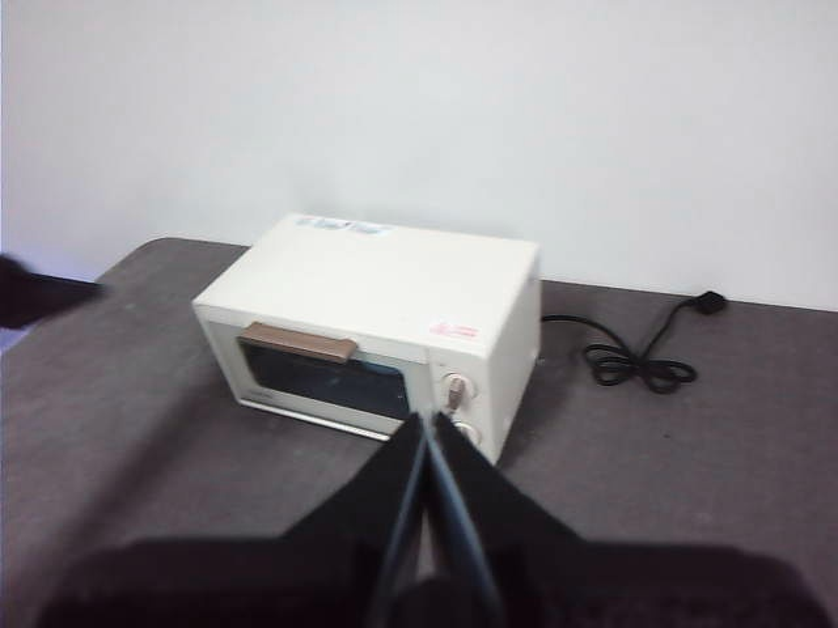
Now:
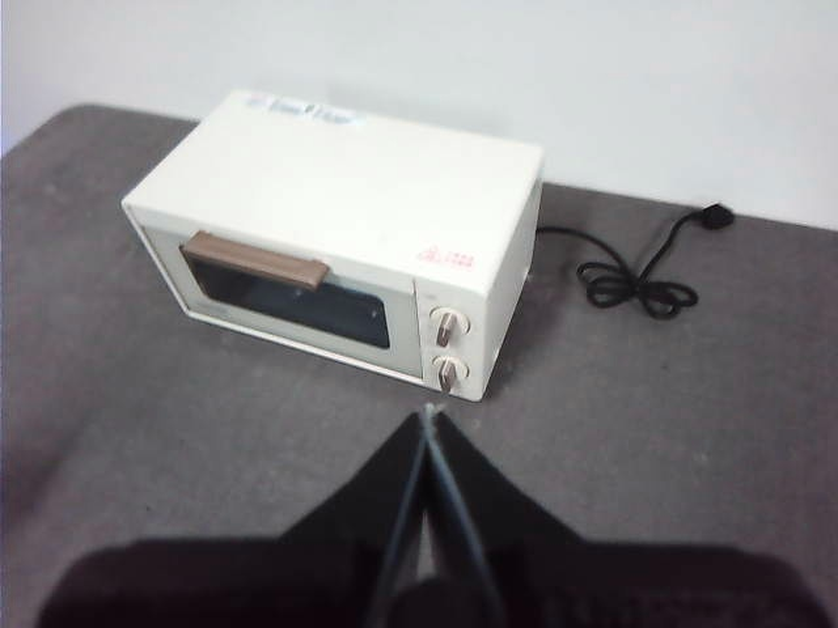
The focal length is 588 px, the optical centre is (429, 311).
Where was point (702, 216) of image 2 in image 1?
[697, 303]
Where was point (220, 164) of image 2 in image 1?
[271, 270]
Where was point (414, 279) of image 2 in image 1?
[427, 349]
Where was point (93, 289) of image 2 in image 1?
[161, 386]
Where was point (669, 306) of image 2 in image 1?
[670, 382]
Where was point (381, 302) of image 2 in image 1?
[401, 375]
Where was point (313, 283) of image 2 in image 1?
[343, 357]
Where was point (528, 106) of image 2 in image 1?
[530, 218]
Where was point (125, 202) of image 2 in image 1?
[194, 301]
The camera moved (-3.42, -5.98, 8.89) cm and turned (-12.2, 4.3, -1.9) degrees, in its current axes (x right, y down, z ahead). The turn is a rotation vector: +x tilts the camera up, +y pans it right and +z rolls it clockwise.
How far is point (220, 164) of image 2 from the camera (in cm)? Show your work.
Match in image 1: (271, 270)
Lens distortion: small
Corrected for the turn = (271, 270) rotated by (12.2, -4.3, 1.9) degrees = (219, 131)
Disparity in y = 131 − 164 = -33 px
Pixels from centre = 131 − 311 = -180 px
Depth = (focal length × move down − pixels from centre × move ahead) / disparity = (588 × (-5.98) − (-180) × 8.89) / (-33) = (-3516.24 − (-1600.2)) / (-33) = -1916.04 / (-33) = 58.1 cm
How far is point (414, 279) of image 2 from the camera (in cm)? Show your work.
Match in image 1: (427, 349)
Lens distortion: small
Corrected for the turn = (427, 349) rotated by (12.2, -4.3, 1.9) degrees = (383, 222)
Disparity in y = 222 − 279 = -57 px
Pixels from centre = 222 − 311 = -89 px
Depth = (focal length × move down − pixels from centre × move ahead) / disparity = (588 × (-5.98) − (-89) × 8.89) / (-57) = (-3516.24 − (-791.21)) / (-57) = -2725.03 / (-57) = 47.8 cm
